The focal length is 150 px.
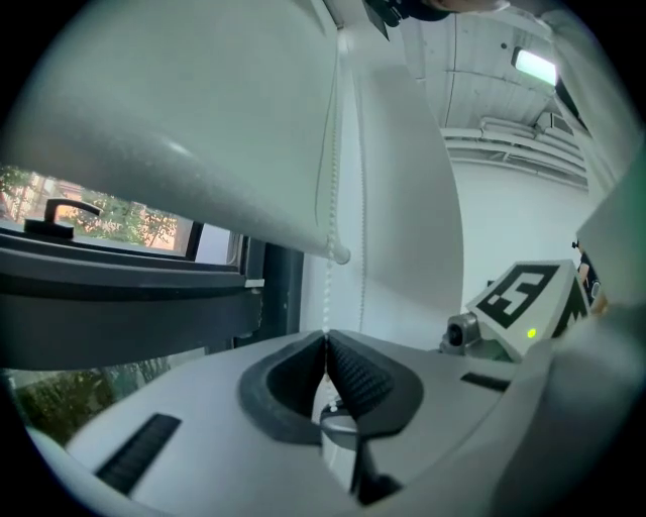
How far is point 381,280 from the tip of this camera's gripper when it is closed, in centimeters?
11.3

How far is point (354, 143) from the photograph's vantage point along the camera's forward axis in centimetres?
23.4

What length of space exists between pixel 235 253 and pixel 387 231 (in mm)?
215

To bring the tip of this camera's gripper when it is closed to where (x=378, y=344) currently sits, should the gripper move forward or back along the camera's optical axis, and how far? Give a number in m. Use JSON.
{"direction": "back", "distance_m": 0.031}

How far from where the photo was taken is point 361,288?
0.207 meters

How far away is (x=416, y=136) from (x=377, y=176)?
0.101 metres

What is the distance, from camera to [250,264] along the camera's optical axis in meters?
0.191

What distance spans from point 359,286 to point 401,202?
0.434ft

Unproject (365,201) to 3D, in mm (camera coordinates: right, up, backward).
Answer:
(63, 83, -216)

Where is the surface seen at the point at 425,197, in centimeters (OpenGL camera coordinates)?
(13.9, 8.1, -17.8)

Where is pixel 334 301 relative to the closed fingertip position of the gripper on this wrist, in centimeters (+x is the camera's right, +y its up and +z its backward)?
(0.8, -1.4, -11.2)

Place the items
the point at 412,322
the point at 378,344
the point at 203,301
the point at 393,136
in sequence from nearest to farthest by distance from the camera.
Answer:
the point at 378,344 < the point at 203,301 < the point at 412,322 < the point at 393,136

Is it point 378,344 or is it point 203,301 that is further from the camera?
point 203,301

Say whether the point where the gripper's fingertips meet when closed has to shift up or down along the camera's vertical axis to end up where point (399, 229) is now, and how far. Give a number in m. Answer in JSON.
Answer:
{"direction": "up", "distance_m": 0.090}

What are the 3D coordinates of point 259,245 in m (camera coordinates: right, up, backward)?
(-0.091, 0.015, -0.206)

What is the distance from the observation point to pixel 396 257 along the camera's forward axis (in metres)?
0.190

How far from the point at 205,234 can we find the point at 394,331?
1.433 ft

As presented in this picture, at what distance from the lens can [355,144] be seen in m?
0.232

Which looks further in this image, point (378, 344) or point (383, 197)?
point (383, 197)

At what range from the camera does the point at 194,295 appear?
133 mm

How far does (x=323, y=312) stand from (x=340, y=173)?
232mm

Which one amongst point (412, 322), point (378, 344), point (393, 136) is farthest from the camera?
point (393, 136)

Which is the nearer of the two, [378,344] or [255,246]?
[378,344]

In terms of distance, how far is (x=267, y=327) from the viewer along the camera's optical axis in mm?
221

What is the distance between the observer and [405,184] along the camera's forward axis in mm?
192

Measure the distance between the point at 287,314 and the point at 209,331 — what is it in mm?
106

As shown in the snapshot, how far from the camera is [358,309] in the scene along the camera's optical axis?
0.205 meters
